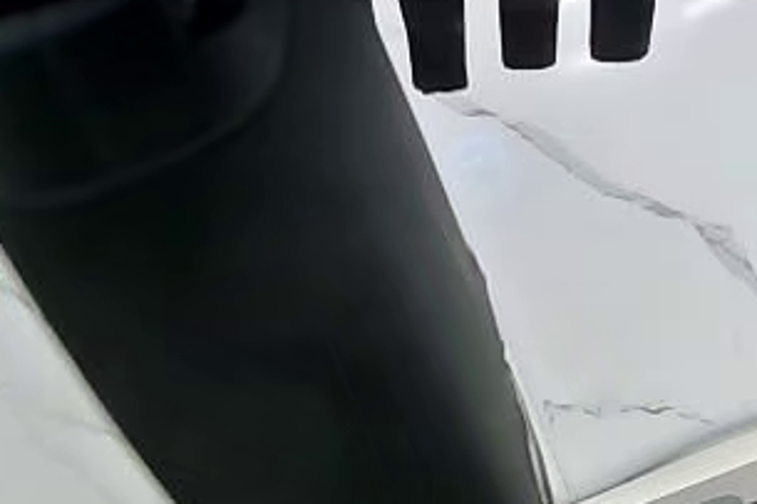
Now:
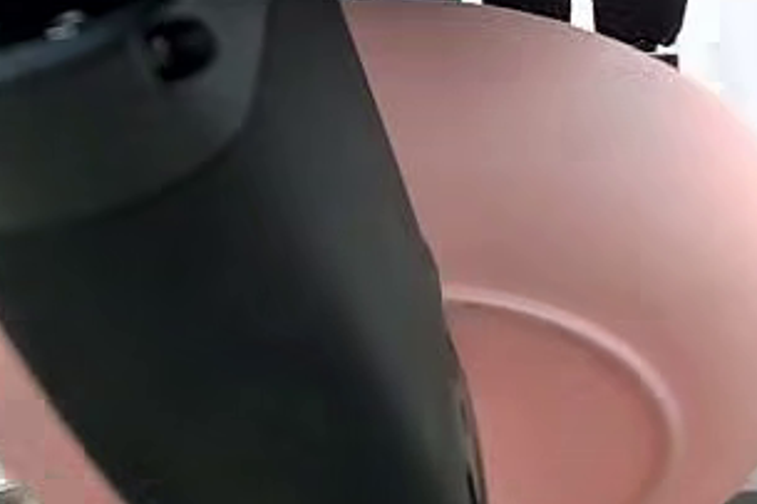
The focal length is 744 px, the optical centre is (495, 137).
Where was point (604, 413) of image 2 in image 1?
out of view
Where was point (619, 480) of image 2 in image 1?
out of view
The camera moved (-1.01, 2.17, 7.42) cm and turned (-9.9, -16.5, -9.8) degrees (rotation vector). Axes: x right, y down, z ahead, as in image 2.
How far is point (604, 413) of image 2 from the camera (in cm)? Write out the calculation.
In image 1: out of view, so can't triangulate
Depth ≈ 10.2 cm
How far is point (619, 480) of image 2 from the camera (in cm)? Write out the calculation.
In image 1: out of view, so can't triangulate
Depth ≈ 11.4 cm
